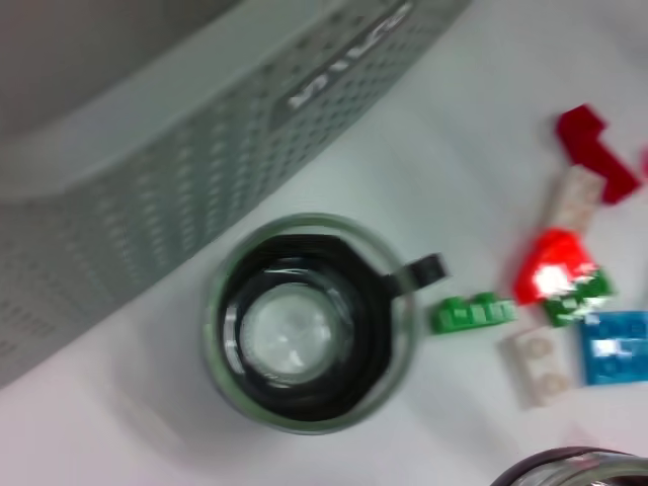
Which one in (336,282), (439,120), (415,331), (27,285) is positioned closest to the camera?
(27,285)

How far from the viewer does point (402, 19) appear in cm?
18.2

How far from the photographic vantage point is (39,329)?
18.0 cm

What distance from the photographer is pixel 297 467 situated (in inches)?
9.45

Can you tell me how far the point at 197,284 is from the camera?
0.810 ft

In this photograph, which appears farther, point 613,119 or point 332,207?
point 613,119

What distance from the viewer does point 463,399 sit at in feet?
0.855

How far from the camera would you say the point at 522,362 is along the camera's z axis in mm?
265

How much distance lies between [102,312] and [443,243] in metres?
0.145

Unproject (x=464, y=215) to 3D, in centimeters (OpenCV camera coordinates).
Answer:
(6.6, -1.5, 27.9)

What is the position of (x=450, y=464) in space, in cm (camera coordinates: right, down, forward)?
(5.4, 8.8, 25.3)

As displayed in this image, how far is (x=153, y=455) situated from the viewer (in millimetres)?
230

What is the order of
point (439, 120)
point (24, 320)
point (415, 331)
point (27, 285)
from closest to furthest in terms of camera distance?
1. point (27, 285)
2. point (24, 320)
3. point (415, 331)
4. point (439, 120)

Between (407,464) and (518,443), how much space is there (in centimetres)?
5.0

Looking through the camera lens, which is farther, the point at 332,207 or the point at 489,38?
the point at 489,38

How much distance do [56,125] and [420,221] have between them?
0.656ft

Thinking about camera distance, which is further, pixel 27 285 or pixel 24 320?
pixel 24 320

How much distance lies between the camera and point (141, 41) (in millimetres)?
263

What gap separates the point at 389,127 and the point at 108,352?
153 millimetres

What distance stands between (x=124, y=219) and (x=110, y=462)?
12.0cm

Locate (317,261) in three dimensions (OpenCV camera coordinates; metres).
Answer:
(0.000, 0.006, 0.244)

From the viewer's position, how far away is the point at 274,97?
0.149m

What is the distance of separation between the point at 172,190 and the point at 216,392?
111 mm
